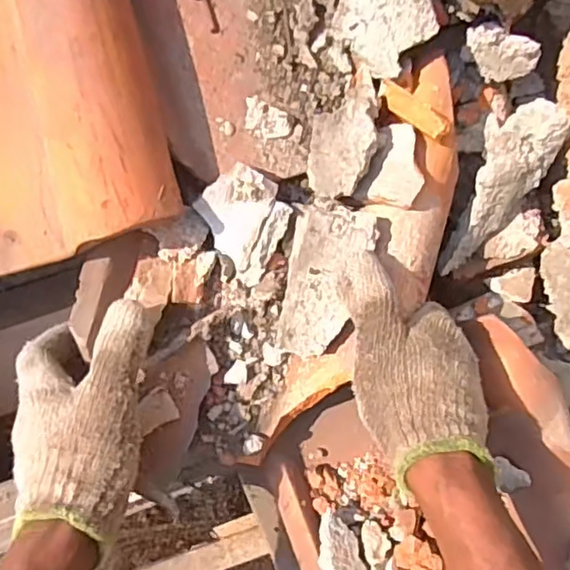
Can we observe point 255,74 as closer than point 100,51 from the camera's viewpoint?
No

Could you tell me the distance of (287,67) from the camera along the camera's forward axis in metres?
0.417

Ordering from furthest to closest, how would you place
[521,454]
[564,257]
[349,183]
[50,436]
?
[564,257] → [521,454] → [349,183] → [50,436]

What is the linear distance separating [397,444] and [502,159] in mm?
220

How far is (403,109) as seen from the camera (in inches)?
15.55

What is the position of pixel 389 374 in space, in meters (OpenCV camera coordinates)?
(0.060, 0.052, 0.352)

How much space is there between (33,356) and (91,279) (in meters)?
0.060

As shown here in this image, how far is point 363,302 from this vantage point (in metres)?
0.359

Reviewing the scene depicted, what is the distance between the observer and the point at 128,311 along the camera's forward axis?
367 millimetres

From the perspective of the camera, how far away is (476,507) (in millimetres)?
307

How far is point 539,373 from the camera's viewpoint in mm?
424

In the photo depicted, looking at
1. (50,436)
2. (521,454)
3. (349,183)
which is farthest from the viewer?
(521,454)

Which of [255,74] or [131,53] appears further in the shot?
[255,74]

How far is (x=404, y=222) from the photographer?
1.319 feet

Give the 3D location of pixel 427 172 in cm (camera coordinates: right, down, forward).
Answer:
(9.2, -7.1, 40.3)

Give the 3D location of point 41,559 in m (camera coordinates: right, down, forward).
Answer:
(-0.118, 0.134, 0.296)

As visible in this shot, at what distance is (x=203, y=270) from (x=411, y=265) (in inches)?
5.32

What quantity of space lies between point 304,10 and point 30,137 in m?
0.190

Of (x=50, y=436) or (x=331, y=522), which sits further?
(x=331, y=522)

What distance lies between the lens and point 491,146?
44.2 cm

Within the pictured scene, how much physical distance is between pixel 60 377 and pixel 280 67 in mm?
239

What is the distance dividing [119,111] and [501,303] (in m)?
0.328

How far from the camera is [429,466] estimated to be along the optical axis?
0.324 meters
